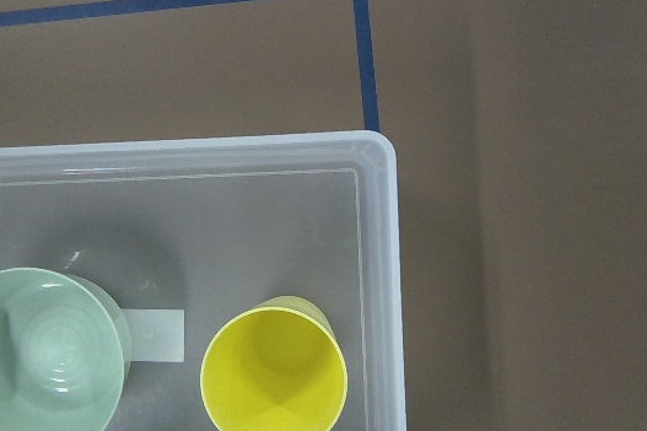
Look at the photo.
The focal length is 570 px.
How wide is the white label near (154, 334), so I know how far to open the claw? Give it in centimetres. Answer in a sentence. To grasp the white label near (154, 334), the gripper must open about 3.6 cm.
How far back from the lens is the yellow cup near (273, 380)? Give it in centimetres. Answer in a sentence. In camera coordinates, the yellow cup near (273, 380) has a depth of 36.2 cm.
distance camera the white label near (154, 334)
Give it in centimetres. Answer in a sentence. Along the camera's viewing axis, the white label near (154, 334) is 38.2 cm out.
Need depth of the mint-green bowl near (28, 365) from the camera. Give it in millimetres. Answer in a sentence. In this image, the depth of the mint-green bowl near (28, 365) is roughly 376 mm.
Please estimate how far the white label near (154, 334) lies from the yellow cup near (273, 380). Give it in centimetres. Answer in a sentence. The actual distance between the white label near (154, 334) and the yellow cup near (273, 380) is close to 8.7 cm.
